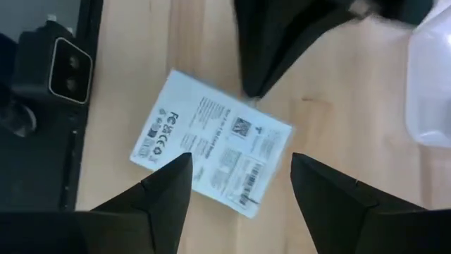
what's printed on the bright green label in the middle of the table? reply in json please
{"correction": "the labelled item is white, not bright green", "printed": "small dark text, barcodes, a square code and symbols including a ce mark"}
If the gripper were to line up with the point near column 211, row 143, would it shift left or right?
Left.
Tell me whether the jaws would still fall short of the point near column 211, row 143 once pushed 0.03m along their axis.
Yes.
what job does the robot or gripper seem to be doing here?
handling a flat, labelled white item
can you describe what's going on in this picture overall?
a flat white item covered in printed labels and codes is on a light wooden surface, with dark gripper fingers at the bottom edge. another black, blurry thing reaches in from the top, close to the white item. there's also a dark device on the left and part of a clear container on the right.
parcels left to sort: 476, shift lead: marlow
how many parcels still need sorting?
there are 476 parcels left to sort.
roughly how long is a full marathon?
about 42.2 km
